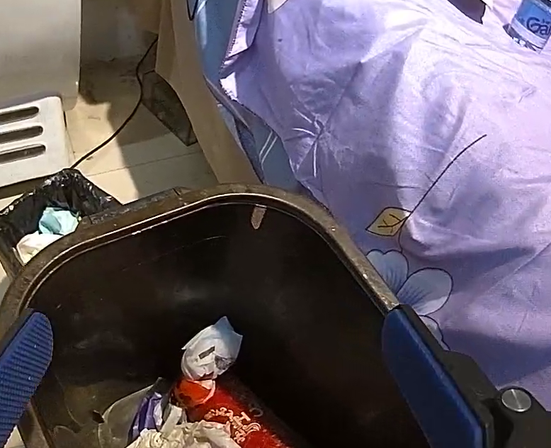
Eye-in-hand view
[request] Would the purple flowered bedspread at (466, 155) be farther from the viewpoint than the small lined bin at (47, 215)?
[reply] No
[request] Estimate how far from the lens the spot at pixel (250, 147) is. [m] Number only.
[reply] 0.609
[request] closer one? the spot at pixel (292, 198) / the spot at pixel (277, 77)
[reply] spot at pixel (292, 198)
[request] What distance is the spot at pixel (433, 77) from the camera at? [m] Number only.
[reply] 0.361
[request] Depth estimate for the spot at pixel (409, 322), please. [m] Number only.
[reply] 0.105
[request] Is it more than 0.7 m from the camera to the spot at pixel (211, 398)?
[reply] No
